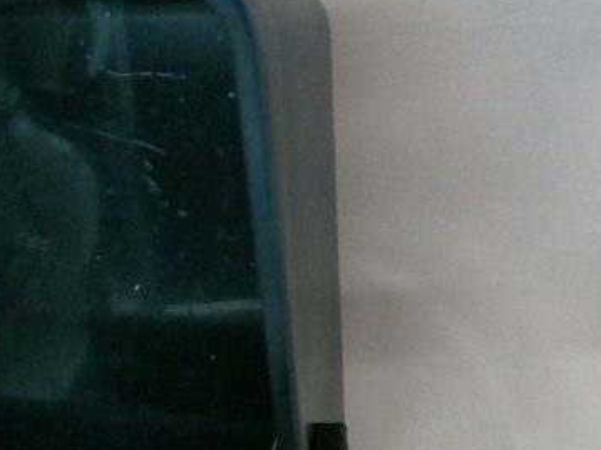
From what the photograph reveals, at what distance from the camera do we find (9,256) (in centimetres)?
22.9

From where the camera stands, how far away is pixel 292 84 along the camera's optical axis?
11.0 cm

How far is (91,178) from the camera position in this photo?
0.218 meters

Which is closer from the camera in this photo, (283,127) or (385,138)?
(283,127)

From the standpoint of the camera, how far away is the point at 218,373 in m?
0.236

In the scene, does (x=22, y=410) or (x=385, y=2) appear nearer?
(x=385, y=2)

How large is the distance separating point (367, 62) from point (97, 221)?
0.105 metres

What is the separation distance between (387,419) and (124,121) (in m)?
0.141

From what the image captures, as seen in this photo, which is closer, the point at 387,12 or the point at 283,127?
the point at 283,127

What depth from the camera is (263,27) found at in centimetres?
8.8

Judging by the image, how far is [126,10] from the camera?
0.194 meters

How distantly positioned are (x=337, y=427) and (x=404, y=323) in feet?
0.251

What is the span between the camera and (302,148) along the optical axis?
0.123 metres

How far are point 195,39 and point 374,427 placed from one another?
0.152 m

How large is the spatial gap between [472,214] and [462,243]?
0.035ft

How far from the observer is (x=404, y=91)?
19.7 cm

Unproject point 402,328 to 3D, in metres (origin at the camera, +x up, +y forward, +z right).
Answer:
(-0.037, 0.227, 0.036)

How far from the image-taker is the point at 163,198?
21.6 centimetres

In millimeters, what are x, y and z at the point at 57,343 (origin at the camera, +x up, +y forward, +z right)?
(-44, 249, -90)

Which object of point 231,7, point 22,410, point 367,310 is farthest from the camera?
point 22,410

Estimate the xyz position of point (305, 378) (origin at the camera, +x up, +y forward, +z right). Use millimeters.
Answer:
(-29, 124, 1)

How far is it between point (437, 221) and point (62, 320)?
0.462ft

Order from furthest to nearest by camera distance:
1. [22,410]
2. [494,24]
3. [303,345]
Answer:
[22,410] → [494,24] → [303,345]
